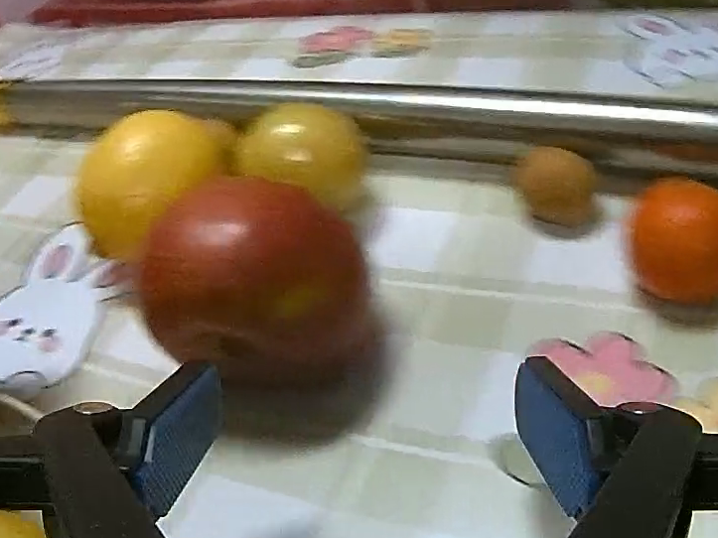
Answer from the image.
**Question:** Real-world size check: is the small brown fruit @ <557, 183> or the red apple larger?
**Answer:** the red apple

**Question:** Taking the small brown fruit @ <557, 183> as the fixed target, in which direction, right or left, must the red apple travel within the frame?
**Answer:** right

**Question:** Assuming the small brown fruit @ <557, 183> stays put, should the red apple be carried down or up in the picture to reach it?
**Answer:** up

